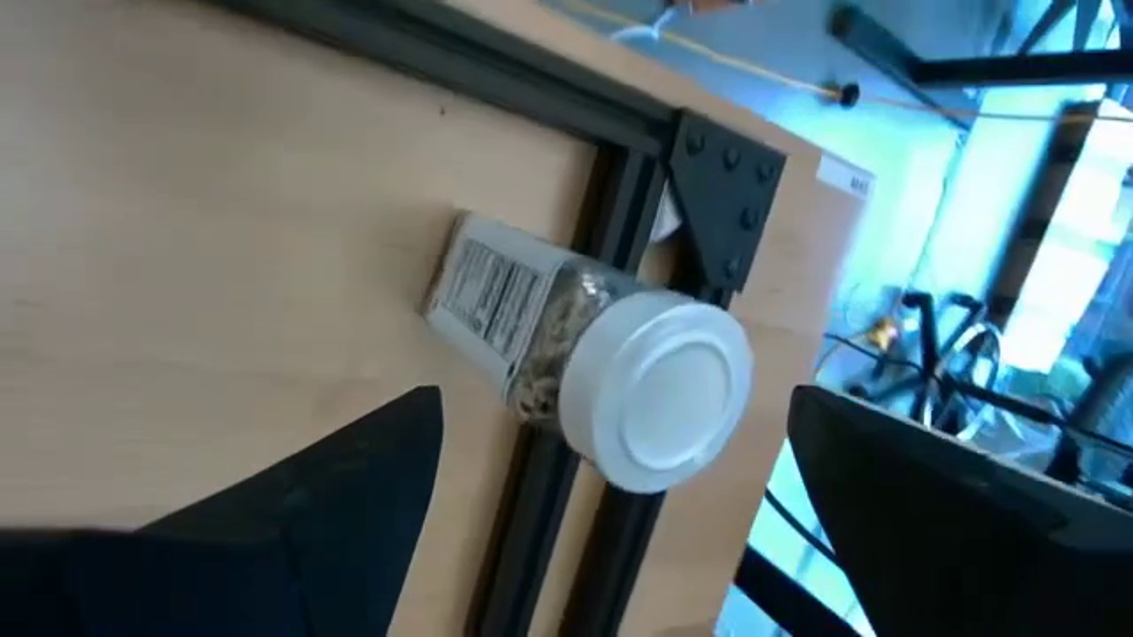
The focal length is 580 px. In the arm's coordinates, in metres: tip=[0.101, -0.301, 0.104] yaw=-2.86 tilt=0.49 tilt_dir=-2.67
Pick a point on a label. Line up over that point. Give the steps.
Label: pixel (478, 289)
Where the gripper would land: (529, 351)
Offset right in the image ≈ 0.001 m
Offset up in the image ≈ 0.008 m
Image right, in the arm's axes = (cos(yaw), sin(yaw)) = (cos(-2.86), sin(-2.86)) = (-0.961, -0.278)
Image up, in the arm's axes = (-sin(yaw), cos(yaw)) = (0.278, -0.961)
Move = offset right × image right + offset up × image up = 0.001 × (-0.961, -0.278) + 0.008 × (0.278, -0.961) = (0.001, -0.008) m
New position = tip + move = (0.101, -0.301) + (0.001, -0.008) = (0.102, -0.309) m
Distance to move = √(0.001² + (-0.008)²) = 0.008 m
Already lined up (within 0.02 m)? 0.008 < 0.02, so yes
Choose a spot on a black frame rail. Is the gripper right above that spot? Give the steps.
Black frame rail: pixel (533, 517)
Where the gripper would land: (529, 351)
Offset right in the image ≈ 0.031 m
Offset up in the image ≈ -0.099 m
Image right, in the arm's axes = (cos(yaw), sin(yaw)) = (cos(-2.86), sin(-2.86)) = (-0.961, -0.278)
Image up, in the arm's axes = (-sin(yaw), cos(yaw)) = (0.278, -0.961)
Move = offset right × image right + offset up × image up = 0.031 × (-0.961, -0.278) + (-0.099) × (0.278, -0.961) = (-0.057, 0.087) m
New position = tip + move = (0.101, -0.301) + (-0.057, 0.087) = (0.044, -0.214) m
Distance to move = √((-0.057)² + 0.087²) = 0.104 m
Lined up (within 0.02 m)? 0.104 ≥ 0.02, so no
